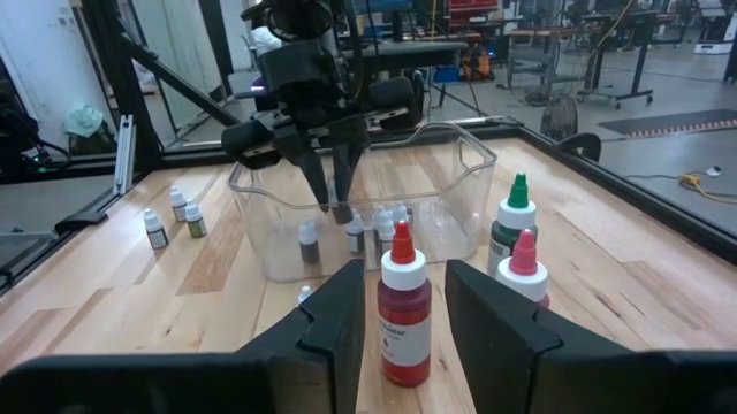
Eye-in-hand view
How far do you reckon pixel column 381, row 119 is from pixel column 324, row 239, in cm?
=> About 12.9 centimetres apart.
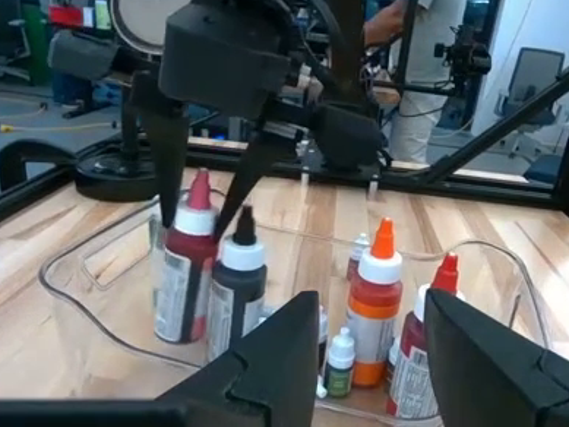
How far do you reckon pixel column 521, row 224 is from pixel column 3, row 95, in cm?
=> About 515.9 centimetres apart.
